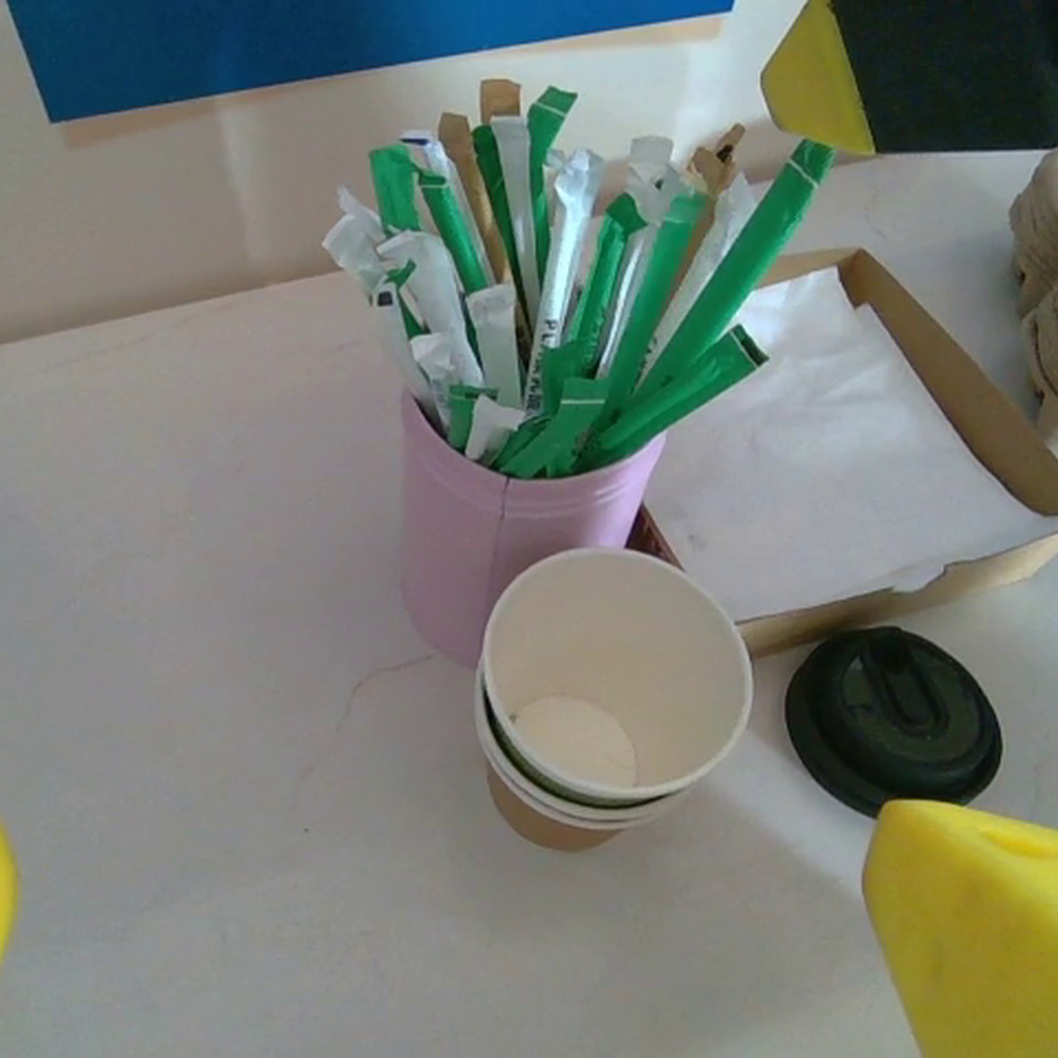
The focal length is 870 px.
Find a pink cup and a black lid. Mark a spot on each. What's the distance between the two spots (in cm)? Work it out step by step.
Pink cup: pixel (479, 527), depth ~ 32.6 cm
Black lid: pixel (891, 721), depth ~ 38.1 cm
Gap across the image ~ 20.5 cm
Depth gap = 38.1 - 32.6 = 5.5 cm
Total distance = sqrt(gap across the image**2 + depth gap**2) = sqrt(20.5**2 + 5.5**2) = 21.2 cm
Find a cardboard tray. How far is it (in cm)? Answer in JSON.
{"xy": [992, 428], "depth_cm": 46.4}
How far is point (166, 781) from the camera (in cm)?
39.2
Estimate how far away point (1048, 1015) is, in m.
0.068
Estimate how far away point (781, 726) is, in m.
0.411
